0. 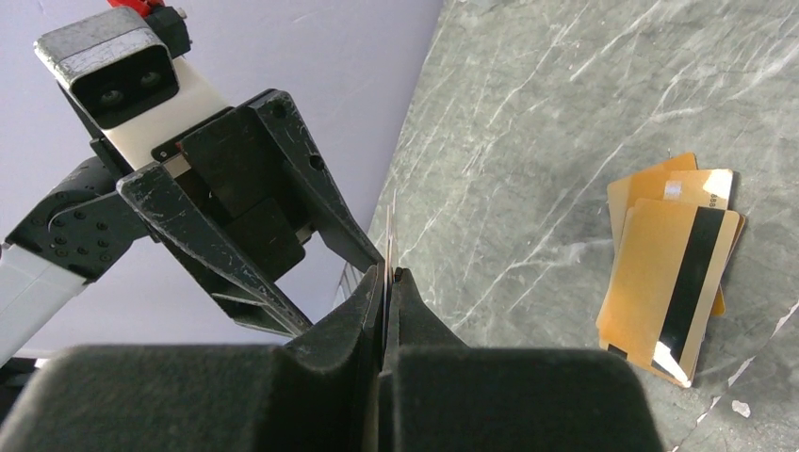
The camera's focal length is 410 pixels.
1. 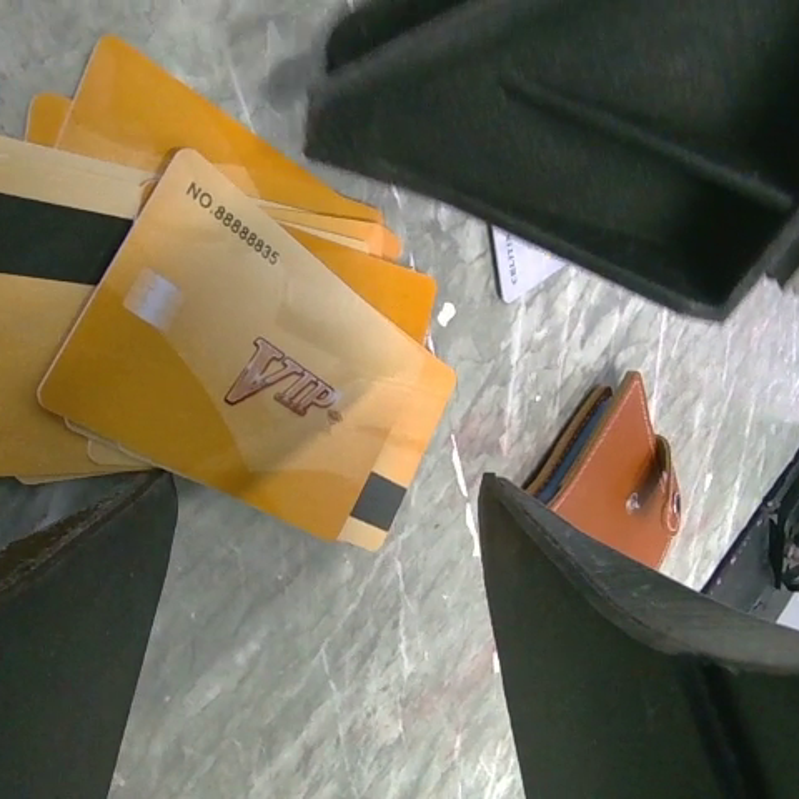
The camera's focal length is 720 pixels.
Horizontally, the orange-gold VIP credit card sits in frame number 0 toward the right.
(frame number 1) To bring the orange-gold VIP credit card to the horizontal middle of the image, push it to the right.
